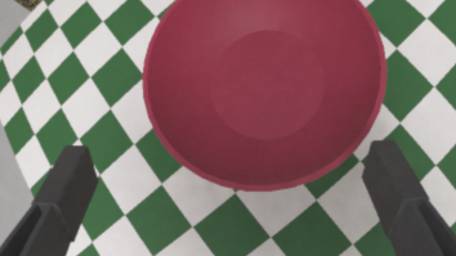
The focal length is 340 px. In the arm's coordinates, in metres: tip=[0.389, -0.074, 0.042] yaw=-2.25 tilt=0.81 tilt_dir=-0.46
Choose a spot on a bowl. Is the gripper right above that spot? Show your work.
Bowl: pixel (264, 76)
Spot straight below the gripper: (251, 174)
Offset right in the picture: about 0.006 m
Offset up in the picture: about 0.058 m
Picture right, in the arm's axes = (cos(yaw), sin(yaw)) = (cos(-2.25), sin(-2.25)) = (-0.628, -0.778)
Picture up, in the arm's axes = (-sin(yaw), cos(yaw)) = (0.778, -0.628)
Move = offset right * picture right + offset up * picture up = 0.006 * (-0.628, -0.778) + 0.058 * (0.778, -0.628) = (0.041, -0.041) m
New position = tip + move = (0.389, -0.074) + (0.041, -0.041) = (0.430, -0.115) m
Distance to move = sqrt(0.041^2 + (-0.041)^2) = 0.058 m
Lined up (within 0.02 m)? 0.058 >= 0.02, so no
